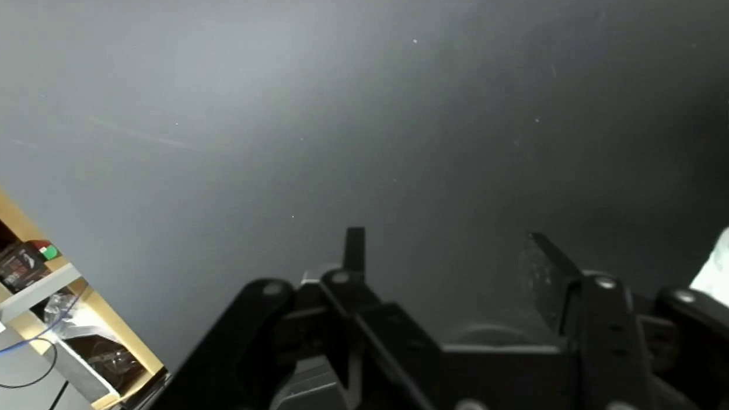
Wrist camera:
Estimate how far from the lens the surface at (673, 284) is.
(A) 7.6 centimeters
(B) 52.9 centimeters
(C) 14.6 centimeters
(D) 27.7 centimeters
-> (D)
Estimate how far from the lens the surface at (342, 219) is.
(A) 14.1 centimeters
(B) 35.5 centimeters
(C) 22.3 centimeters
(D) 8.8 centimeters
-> (B)
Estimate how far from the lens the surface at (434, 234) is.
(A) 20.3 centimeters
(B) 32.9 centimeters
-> (B)
